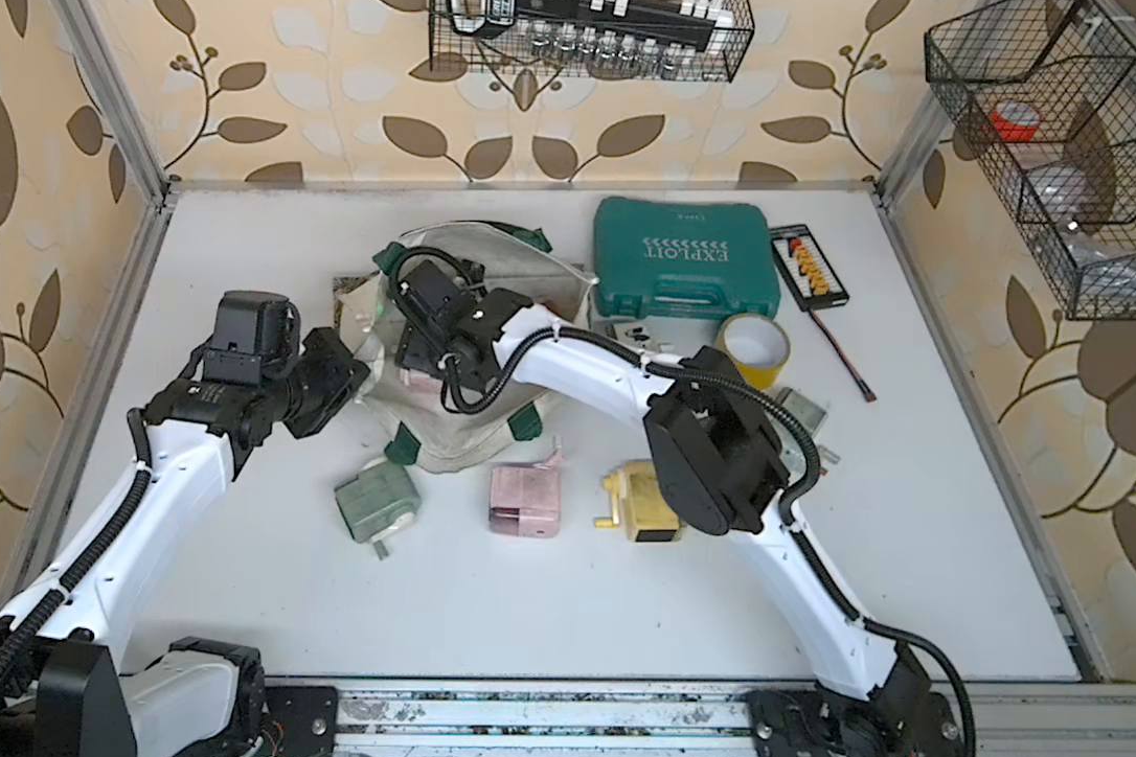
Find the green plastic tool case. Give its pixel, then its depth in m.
(662, 259), 1.067 m
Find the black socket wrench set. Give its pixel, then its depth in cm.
(552, 13), 86.9 cm
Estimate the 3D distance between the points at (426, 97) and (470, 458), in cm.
53.5
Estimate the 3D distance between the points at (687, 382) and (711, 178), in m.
0.701
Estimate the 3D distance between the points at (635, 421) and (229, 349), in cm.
33.7
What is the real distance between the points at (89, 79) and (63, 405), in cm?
44.7
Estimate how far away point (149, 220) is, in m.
1.252
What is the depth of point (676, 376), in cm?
61.4
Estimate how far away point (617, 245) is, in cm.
109.3
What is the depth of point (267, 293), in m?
0.680
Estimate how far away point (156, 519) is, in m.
0.496
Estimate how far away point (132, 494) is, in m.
0.500
